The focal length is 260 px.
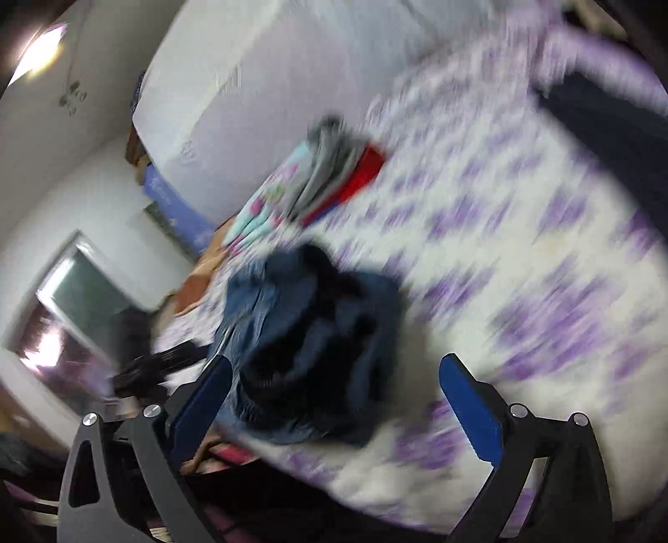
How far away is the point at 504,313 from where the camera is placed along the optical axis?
12.1cm

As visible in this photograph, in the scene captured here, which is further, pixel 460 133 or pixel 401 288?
pixel 460 133

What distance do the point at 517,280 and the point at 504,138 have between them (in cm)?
23.7

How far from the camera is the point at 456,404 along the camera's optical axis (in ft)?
0.280

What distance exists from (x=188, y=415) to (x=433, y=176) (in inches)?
13.52

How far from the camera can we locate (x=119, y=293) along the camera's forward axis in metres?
1.438

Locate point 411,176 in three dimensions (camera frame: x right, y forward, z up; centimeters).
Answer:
(11.0, 34.0, 15.6)

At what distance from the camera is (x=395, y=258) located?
23.3 cm

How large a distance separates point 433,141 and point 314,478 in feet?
1.578

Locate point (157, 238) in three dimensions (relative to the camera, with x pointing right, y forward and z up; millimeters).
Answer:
(-1404, 1655, 361)

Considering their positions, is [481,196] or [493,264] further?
[481,196]

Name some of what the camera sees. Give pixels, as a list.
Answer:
- jeans (308, 334)

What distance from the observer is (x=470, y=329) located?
133mm

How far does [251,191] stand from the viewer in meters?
1.188

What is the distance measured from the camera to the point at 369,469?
0.115 meters

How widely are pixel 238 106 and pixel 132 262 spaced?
1.433 meters

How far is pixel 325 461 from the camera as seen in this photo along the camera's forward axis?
0.448ft

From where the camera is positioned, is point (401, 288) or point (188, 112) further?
point (188, 112)
